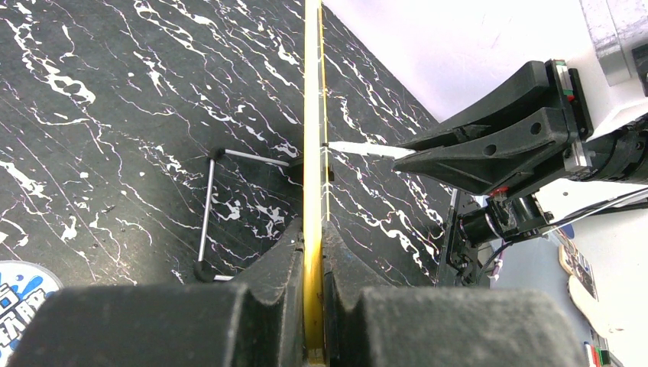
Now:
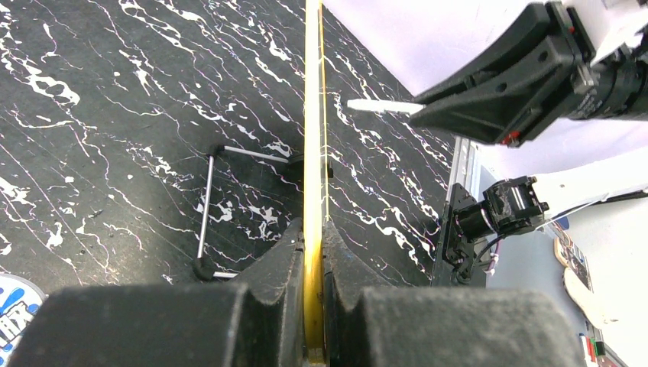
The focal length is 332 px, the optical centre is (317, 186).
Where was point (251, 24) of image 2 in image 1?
[261, 28]
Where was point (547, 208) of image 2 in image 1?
[551, 217]
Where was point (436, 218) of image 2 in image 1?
[440, 222]
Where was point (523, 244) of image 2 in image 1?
[528, 250]
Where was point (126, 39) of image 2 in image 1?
[140, 41]
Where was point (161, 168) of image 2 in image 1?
[172, 166]
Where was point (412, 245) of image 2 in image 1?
[416, 249]
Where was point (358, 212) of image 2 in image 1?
[363, 215]
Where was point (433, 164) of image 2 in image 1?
hidden
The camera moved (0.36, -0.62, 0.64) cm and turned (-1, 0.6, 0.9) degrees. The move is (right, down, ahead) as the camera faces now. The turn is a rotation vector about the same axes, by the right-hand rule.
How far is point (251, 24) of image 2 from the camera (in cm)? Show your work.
Same point in image 1: (261, 28)
Lens distortion: small
Without the rotation = (261, 28) rotated by (1, -0.6, -0.9) degrees = (254, 21)
Shift in x = 254 - 251 = 3 px, too small to triangulate
Depth by eye ≈ 53.0 cm
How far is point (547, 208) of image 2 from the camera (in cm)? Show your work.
Same point in image 1: (551, 217)
Lens distortion: small
Without the rotation = (551, 217) rotated by (1, -0.6, -0.9) degrees = (546, 207)
Shift in x = 546 - 547 = -1 px, too small to triangulate
Depth by eye ≈ 49.4 cm
